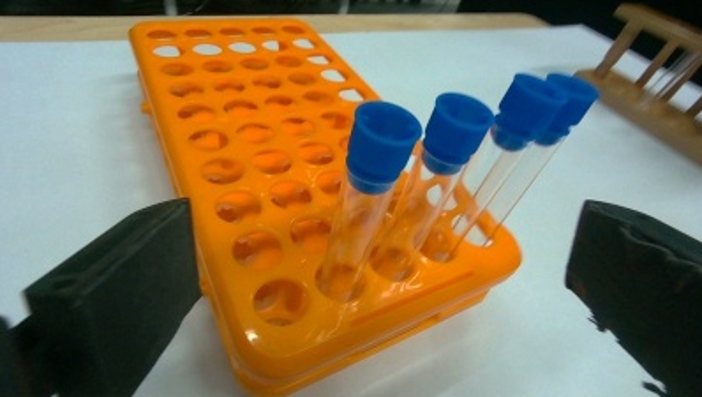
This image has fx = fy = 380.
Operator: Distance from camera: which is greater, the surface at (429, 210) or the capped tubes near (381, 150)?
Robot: The surface at (429, 210).
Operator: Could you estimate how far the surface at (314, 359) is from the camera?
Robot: 120 mm.
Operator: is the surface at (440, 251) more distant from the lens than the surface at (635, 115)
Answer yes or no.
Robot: No.
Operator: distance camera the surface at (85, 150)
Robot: 221 mm.
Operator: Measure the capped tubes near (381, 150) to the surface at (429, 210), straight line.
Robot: 41 mm.
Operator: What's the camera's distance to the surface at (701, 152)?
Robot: 351 mm.
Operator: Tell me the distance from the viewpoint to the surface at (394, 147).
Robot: 84 mm.
